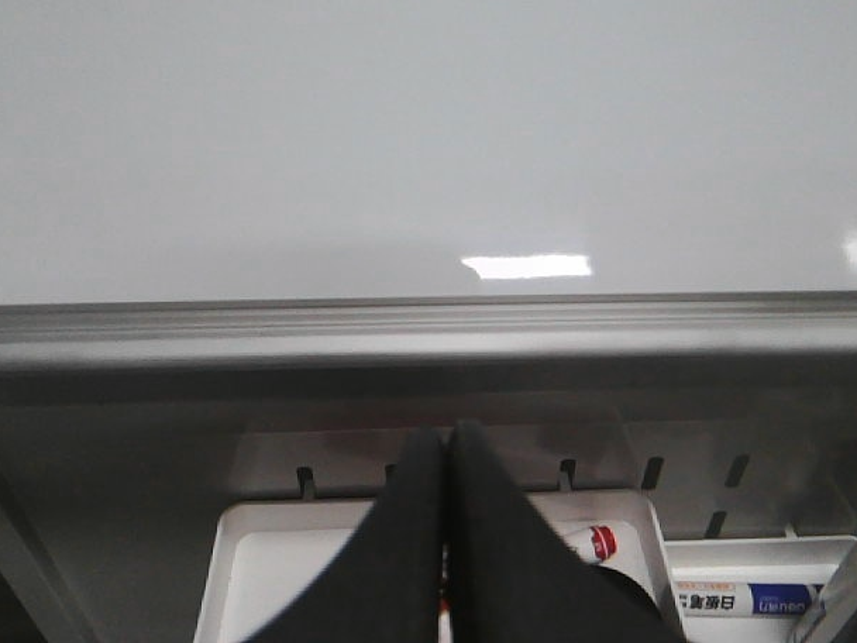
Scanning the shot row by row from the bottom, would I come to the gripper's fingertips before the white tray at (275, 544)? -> No
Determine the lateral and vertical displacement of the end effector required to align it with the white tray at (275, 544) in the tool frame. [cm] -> Left by 7.7 cm and down by 15.0 cm
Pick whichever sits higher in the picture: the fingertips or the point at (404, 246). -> The point at (404, 246)
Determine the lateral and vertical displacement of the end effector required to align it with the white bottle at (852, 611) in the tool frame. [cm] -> Right by 16.5 cm and down by 15.0 cm
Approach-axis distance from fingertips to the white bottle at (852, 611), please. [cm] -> 11.7 cm
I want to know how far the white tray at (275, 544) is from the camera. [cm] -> 31.8 cm
